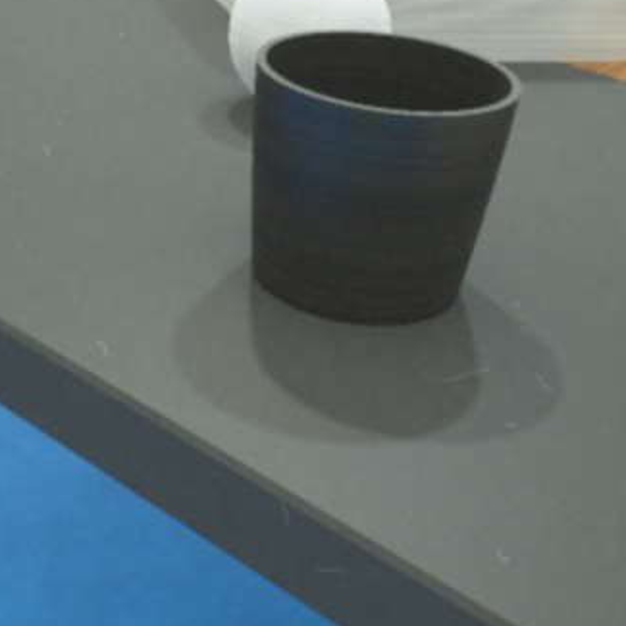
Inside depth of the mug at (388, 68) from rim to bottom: 2.4 inches
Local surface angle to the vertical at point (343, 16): 29 deg
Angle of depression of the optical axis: 28 deg
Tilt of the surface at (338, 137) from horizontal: 87 deg
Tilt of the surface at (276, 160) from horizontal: 86 deg
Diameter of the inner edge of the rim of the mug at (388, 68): 2.9 inches
